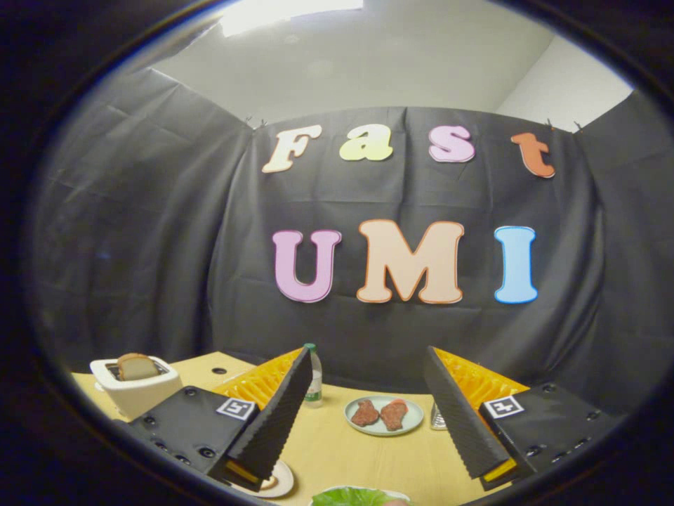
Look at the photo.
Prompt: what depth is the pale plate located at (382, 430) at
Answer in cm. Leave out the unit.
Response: 37.7

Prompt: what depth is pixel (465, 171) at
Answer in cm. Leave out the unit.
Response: 74.0

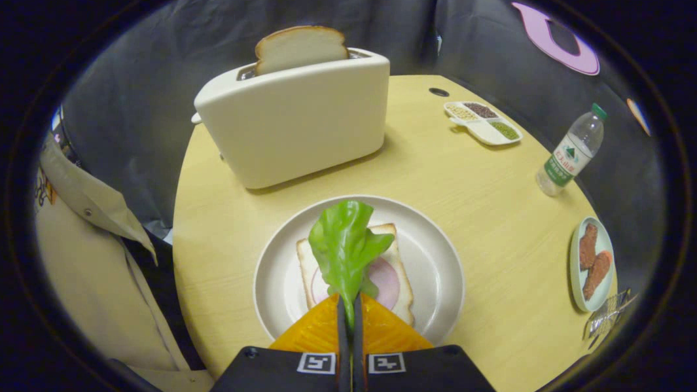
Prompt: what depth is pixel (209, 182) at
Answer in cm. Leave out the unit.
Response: 29.2

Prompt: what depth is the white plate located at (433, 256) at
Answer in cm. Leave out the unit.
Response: 19.2

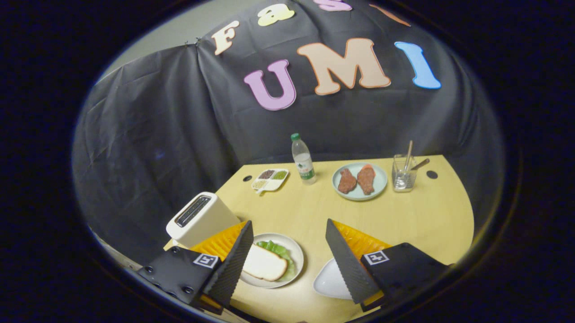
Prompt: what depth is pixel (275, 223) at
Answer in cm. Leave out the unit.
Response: 44.7

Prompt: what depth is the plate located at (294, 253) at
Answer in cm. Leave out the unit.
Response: 30.8

